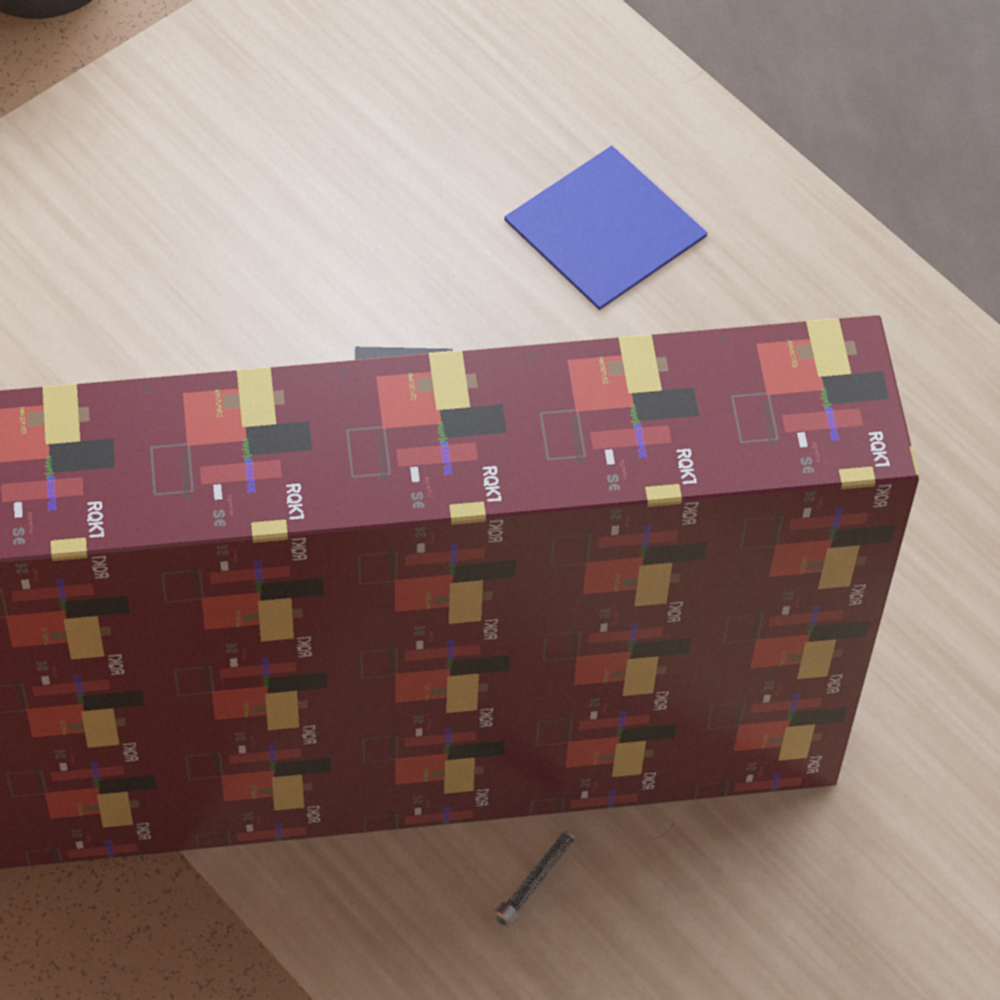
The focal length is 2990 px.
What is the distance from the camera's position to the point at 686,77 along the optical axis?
114.0 cm

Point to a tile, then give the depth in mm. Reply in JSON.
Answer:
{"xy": [605, 227], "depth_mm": 1097}

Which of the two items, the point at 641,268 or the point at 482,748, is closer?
the point at 482,748

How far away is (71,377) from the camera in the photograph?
41.67 inches

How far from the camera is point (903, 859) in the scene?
967 mm

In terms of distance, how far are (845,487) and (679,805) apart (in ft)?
0.617

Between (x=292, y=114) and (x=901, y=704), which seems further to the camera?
(x=292, y=114)

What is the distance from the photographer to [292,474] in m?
0.817

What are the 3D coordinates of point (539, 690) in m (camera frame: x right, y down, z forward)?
(0.012, 0.057, 0.899)

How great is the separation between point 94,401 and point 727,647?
203mm

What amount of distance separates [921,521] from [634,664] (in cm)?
18.3

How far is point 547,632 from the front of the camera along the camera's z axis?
86.9 cm

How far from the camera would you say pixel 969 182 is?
5.040ft

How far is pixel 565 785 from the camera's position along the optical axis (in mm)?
955

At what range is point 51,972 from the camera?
939 mm

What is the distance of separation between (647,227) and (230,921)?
31.0cm

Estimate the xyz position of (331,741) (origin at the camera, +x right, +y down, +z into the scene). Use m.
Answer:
(-0.051, 0.073, 0.910)
